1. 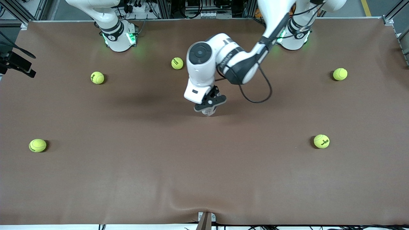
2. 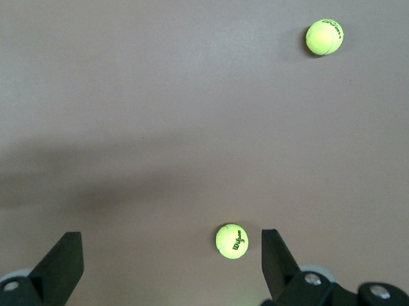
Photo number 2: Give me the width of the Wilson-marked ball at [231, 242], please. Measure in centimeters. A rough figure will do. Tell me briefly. Probably around 7 cm.
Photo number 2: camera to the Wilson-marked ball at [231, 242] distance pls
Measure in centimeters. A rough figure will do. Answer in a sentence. It's 63 cm away.
